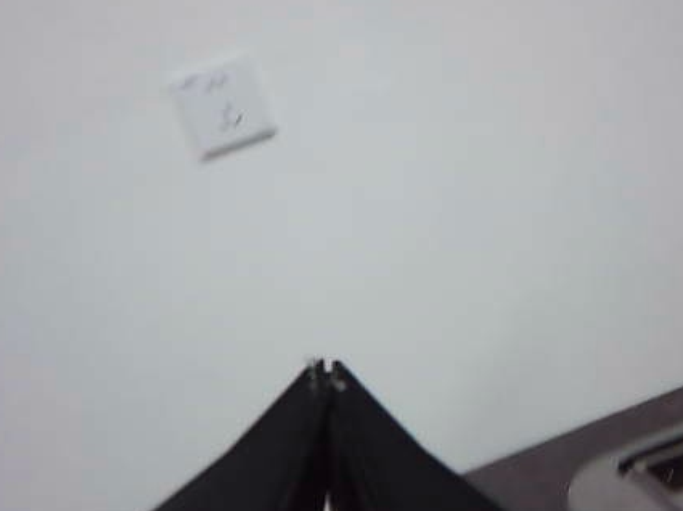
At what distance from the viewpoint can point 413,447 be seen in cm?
9.9

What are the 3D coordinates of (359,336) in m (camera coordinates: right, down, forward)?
(0.020, 0.094, 0.845)

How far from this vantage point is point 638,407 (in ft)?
2.98

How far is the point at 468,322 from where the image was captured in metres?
0.87

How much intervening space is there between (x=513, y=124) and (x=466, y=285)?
193 millimetres

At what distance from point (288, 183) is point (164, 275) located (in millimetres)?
168

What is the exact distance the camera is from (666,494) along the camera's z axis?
0.47 meters

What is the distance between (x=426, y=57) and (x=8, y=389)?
1.898 feet

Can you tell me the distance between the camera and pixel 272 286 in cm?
81.5

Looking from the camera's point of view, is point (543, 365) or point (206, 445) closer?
point (206, 445)

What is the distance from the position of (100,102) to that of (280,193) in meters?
0.21

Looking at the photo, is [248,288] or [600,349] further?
[600,349]

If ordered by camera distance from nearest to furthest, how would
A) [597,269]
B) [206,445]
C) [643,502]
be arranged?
[643,502]
[206,445]
[597,269]

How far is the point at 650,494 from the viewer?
476 mm

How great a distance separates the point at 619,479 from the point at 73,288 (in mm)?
559

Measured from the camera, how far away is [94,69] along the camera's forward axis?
745 millimetres

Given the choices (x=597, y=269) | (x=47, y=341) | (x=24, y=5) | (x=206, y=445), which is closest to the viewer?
(x=24, y=5)

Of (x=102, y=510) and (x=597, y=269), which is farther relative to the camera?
(x=597, y=269)

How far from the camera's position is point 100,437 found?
806 mm

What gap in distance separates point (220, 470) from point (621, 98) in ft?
2.81

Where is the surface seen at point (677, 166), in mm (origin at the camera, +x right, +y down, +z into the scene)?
(399, -107, 879)

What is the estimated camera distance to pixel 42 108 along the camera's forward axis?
0.74 m

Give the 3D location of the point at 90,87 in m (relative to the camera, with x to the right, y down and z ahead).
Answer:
(-0.259, -0.174, 0.747)
